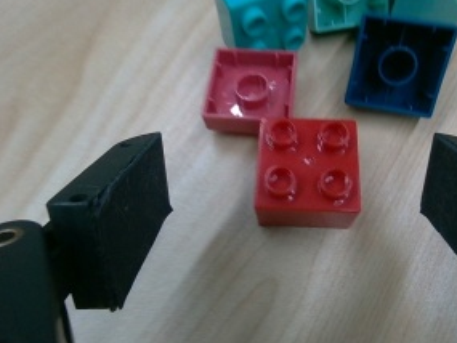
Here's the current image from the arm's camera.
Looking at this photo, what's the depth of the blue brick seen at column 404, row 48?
12.0cm
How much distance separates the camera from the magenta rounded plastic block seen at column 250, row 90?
13.2cm
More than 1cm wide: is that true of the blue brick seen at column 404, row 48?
yes
